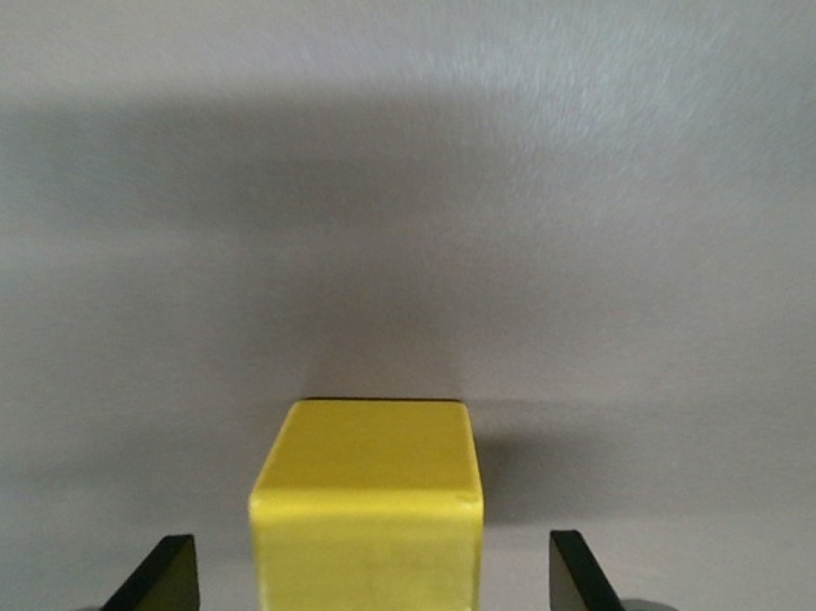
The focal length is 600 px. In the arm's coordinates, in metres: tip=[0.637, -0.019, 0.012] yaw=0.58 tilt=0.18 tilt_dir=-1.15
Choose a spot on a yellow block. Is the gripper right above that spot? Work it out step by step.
Yellow block: pixel (365, 562)
Where the gripper would land: (373, 543)
Gap right in the picture ≈ 0.001 m
Gap up in the picture ≈ 0.018 m, after correcting for the viewing angle (in raw pixels, the point is below the landing spot)
Picture right, in the arm's axes = (cos(yaw), sin(yaw)) = (cos(0.58), sin(0.58)) = (0.836, 0.548)
Picture up, in the arm's axes = (-sin(yaw), cos(yaw)) = (-0.548, 0.836)
Move = gap right × picture right + gap up × picture up = 0.001 × (0.836, 0.548) + 0.018 × (-0.548, 0.836) = (-0.009, 0.016) m
Goal = tip + move = (0.637, -0.019) + (-0.009, 0.016) = (0.628, -0.003) m
Length of the move = √((-0.009)² + 0.016²) = 0.018 m
Lined up (within 0.02 m)? 0.018 < 0.02, so yes
